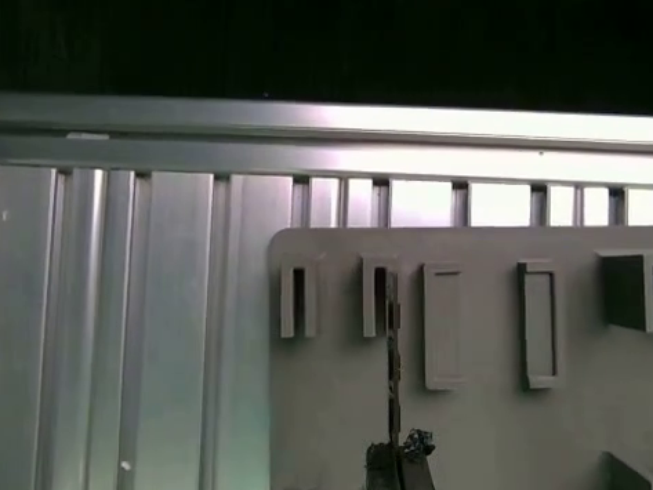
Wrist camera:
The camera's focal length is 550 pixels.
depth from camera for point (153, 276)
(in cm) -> ~27.4 cm
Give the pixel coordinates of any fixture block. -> (541, 450)
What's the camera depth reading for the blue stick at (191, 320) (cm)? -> Not in view
